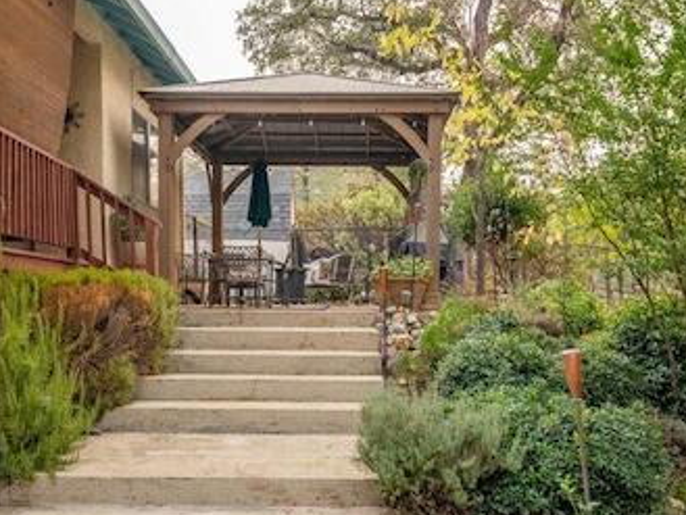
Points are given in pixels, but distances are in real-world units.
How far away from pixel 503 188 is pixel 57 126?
15.9 feet

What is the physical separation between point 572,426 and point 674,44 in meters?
2.17

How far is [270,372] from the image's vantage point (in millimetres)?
5949

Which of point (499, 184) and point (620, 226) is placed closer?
point (620, 226)

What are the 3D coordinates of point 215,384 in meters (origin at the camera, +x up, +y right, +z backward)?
(-0.97, -0.95, -5.62)

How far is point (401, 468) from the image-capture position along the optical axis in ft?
12.2

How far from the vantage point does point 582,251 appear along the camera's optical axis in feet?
28.5

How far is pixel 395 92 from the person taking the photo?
843 centimetres

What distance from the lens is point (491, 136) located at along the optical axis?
8595 mm

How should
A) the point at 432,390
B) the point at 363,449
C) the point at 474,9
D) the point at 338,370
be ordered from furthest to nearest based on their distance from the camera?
the point at 474,9 → the point at 338,370 → the point at 432,390 → the point at 363,449

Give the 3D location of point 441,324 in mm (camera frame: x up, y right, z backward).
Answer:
(-581, 853, -6297)

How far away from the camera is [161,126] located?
347 inches

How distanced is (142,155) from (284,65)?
18.8 feet

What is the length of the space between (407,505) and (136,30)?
25.4 ft

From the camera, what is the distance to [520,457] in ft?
12.3

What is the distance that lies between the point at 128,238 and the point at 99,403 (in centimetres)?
379

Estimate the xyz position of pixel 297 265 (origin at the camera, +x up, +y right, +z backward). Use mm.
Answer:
(-142, -679, -11352)

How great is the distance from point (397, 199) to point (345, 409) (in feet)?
55.1

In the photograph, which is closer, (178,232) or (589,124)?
(589,124)

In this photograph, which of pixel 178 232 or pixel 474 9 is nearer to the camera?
pixel 178 232

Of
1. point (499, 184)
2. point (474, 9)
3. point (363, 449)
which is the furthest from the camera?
point (474, 9)

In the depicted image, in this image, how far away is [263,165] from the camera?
39.7ft

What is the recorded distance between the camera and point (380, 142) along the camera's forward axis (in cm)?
1137
